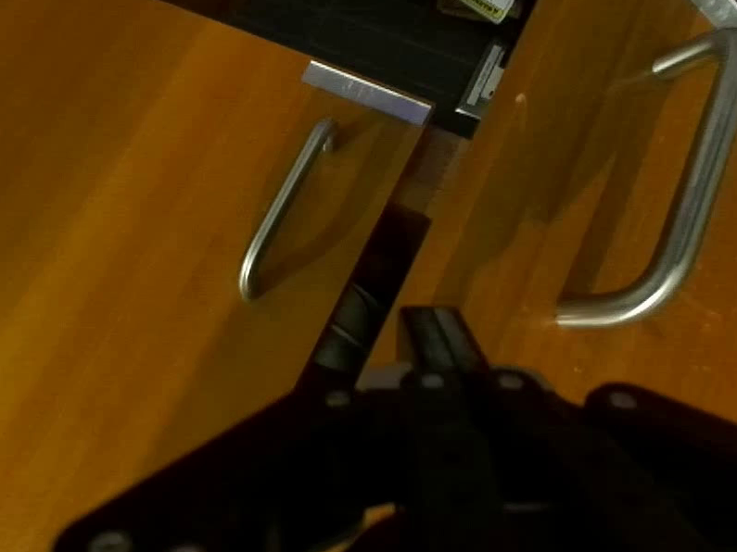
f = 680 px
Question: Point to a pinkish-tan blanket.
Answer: I don't see the pinkish-tan blanket anywhere in the frame.

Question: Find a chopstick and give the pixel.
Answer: No chopstick in view, so I can't say.

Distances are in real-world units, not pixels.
Question: Please compute the straight-line distance between the point at (234,344) and the point at (648,547).
Answer: 274 millimeters

Question: Where in the image can you see a matching door?
Answer: (42,257)

